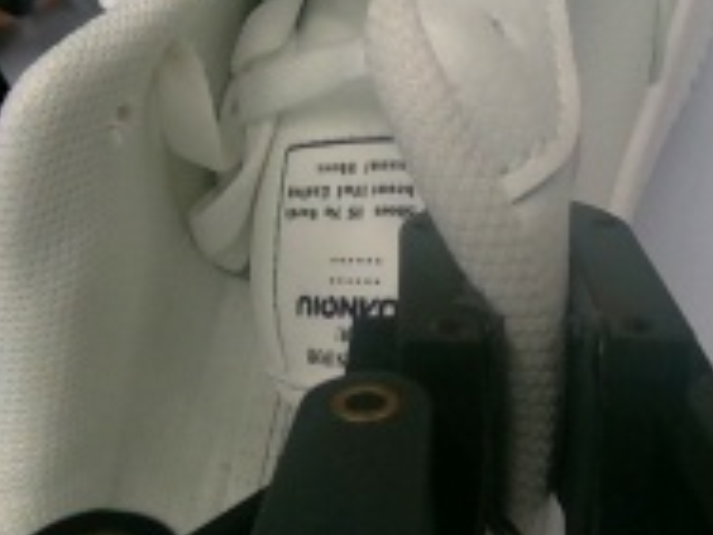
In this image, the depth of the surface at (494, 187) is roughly 0.088 meters.
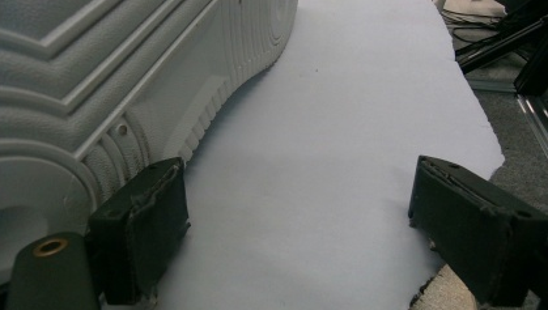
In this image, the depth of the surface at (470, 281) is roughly 0.067 meters.
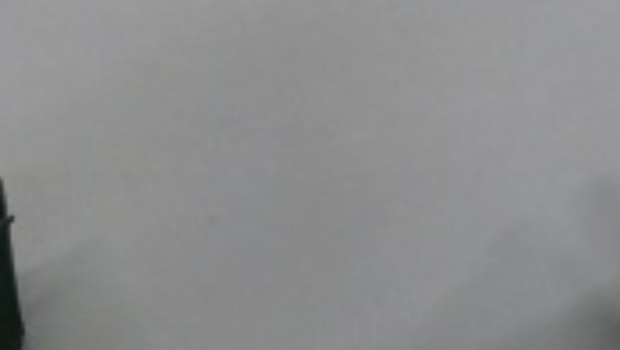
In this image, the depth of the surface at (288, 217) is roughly 0.113 meters.
